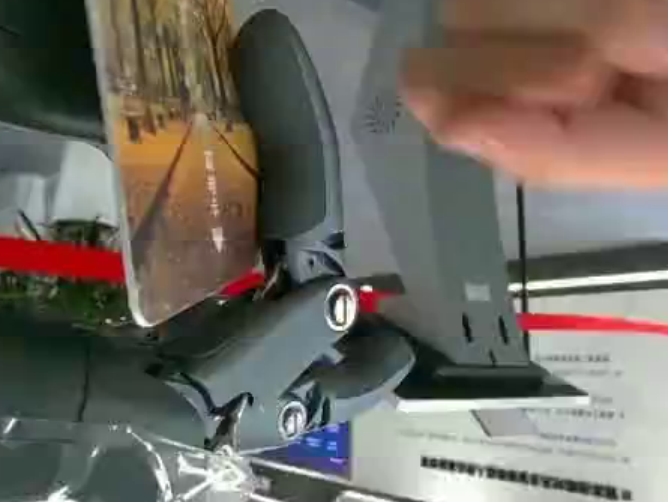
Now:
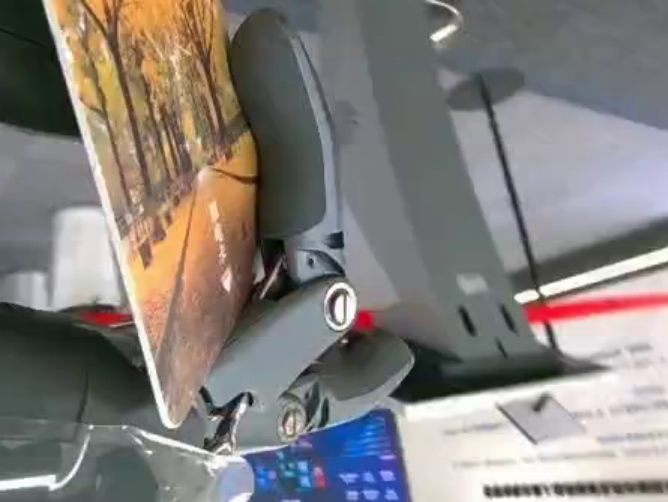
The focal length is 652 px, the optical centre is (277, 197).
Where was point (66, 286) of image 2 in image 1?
[68, 198]
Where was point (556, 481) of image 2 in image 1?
[490, 465]
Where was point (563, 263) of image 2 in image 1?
[550, 266]
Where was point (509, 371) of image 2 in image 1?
[493, 378]
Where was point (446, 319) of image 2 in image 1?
[448, 323]
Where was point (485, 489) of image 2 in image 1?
[423, 459]
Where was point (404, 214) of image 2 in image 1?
[429, 215]
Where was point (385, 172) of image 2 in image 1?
[418, 170]
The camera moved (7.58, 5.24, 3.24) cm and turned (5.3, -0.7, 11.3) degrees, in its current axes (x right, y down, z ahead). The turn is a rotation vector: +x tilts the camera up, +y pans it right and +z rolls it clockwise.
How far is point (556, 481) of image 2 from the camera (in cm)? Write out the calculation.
Same point in image 1: (490, 465)
Lens distortion: small
With the camera's turn undone = (490, 465) rotated by (-5.3, 0.7, -11.3) degrees = (564, 489)
Parallax in x = 564 - 556 = 8 px, too small to triangulate
Estimated depth ~ 474.9 cm
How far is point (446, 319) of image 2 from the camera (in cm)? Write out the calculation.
Same point in image 1: (448, 323)
Lens distortion: small
With the camera's turn undone = (448, 323) rotated by (-5.3, 0.7, -11.3) degrees = (488, 349)
Parallax in x = 488 - 446 = 42 px
Pixels from centre = 488 - 277 = 211 px
Depth = (focal length * move right - pixels from centre * move ahead) / parallax = (652 * 7.58 - 211 * 3.24) / 42 = (4942.16 - 683.64) / 42 = 4258.52 / 42 = 101.4 cm
